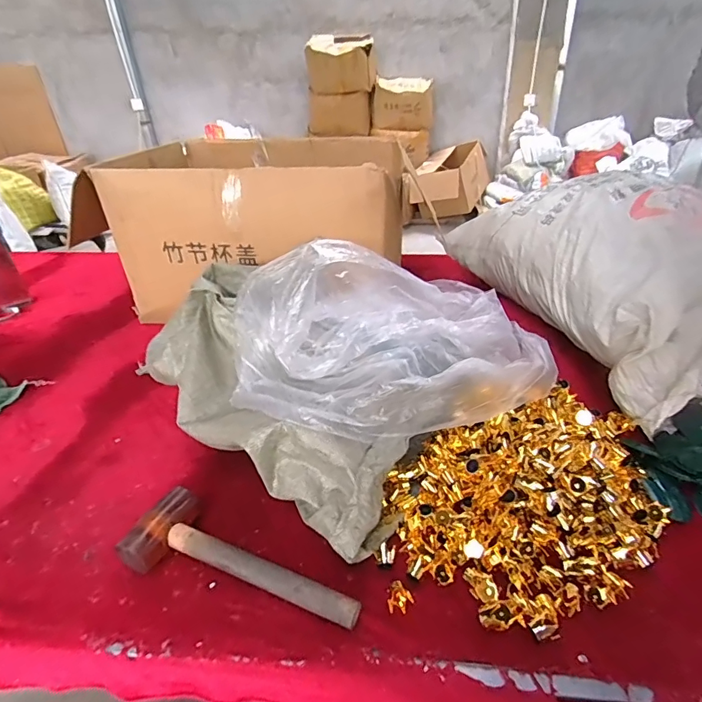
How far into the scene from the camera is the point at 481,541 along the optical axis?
57.3cm

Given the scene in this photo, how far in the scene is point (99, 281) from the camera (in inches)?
55.26

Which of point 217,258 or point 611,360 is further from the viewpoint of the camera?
point 217,258

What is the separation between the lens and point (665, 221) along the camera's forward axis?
2.734ft

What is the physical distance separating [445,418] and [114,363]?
768 mm

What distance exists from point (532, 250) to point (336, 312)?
1.772 feet

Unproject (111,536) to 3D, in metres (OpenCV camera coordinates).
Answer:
(-0.331, 0.258, 0.653)

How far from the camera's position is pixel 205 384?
2.629ft

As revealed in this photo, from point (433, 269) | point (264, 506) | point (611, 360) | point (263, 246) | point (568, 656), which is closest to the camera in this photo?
point (568, 656)

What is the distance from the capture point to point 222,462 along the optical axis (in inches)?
29.17

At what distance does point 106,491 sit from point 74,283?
37.46 inches

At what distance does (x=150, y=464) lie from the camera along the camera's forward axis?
762 millimetres

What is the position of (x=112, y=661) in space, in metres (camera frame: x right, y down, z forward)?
(-0.263, 0.345, 0.523)

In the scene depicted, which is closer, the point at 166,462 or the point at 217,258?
the point at 166,462

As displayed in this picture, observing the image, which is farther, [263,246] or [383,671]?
[263,246]

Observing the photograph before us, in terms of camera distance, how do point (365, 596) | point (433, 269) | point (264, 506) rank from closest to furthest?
point (365, 596)
point (264, 506)
point (433, 269)

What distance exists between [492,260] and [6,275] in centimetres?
130.5

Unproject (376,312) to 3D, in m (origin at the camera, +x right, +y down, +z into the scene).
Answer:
(0.045, -0.064, 0.740)

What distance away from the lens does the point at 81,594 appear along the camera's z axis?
22.96 inches

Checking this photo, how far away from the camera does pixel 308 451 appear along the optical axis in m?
0.619

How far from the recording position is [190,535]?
0.593 m

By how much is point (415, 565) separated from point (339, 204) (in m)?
0.704

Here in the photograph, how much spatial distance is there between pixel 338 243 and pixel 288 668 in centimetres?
57.5
